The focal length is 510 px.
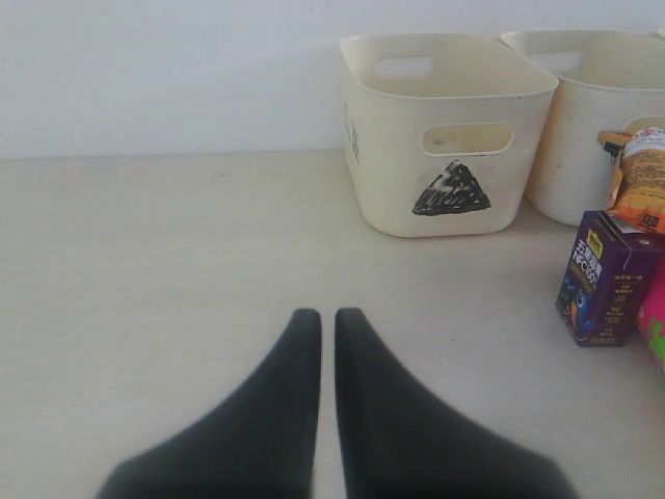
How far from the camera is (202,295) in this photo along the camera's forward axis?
0.433 m

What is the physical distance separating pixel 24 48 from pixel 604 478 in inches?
27.13

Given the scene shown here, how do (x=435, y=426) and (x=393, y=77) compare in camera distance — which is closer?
(x=435, y=426)

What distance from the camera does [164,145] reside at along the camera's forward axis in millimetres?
678

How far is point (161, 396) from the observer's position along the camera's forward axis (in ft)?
1.128

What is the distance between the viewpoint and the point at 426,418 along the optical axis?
70 millimetres

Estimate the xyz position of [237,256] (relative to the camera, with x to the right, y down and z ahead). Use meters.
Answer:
(-0.087, 0.028, 0.482)

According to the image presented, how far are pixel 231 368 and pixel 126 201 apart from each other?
0.296 m

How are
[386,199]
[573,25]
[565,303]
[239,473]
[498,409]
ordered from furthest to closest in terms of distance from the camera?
[573,25], [386,199], [565,303], [498,409], [239,473]

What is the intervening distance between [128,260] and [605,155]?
445 millimetres

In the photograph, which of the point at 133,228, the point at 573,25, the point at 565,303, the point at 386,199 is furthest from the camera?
the point at 573,25

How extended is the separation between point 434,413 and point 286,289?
372 mm

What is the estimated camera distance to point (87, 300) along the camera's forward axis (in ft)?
1.409

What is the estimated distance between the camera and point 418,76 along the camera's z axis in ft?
2.173

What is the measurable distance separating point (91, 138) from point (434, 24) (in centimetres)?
45.6

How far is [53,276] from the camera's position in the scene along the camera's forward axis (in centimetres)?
46.0

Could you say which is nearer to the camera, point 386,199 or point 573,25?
point 386,199

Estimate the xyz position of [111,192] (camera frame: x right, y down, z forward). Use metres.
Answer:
(-0.252, -0.039, 0.595)

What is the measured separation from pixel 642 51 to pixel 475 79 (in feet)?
0.648

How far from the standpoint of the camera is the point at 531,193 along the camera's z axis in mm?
540

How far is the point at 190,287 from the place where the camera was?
443 mm

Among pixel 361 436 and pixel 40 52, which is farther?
pixel 40 52

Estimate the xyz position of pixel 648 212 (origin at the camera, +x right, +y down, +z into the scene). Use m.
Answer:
(0.202, -0.009, 0.327)
